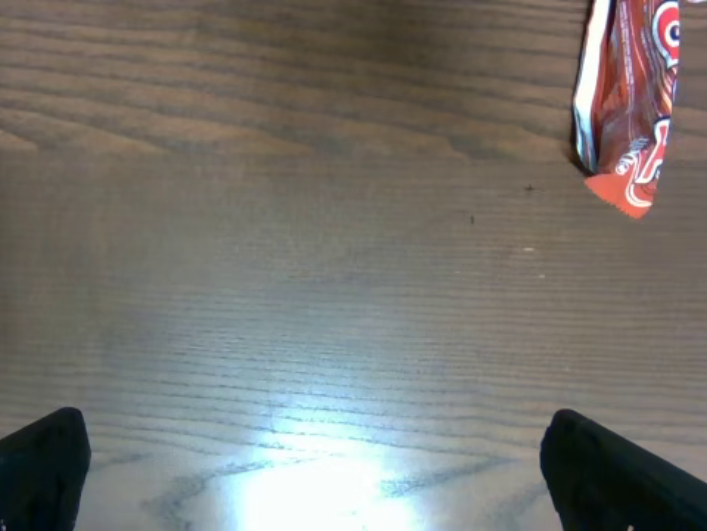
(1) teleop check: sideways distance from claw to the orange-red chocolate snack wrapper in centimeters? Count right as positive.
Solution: +17.9
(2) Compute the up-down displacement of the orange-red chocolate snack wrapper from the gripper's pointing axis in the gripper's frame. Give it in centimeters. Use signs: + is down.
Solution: -4.3
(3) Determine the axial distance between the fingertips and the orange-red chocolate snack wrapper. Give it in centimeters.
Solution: 21.8
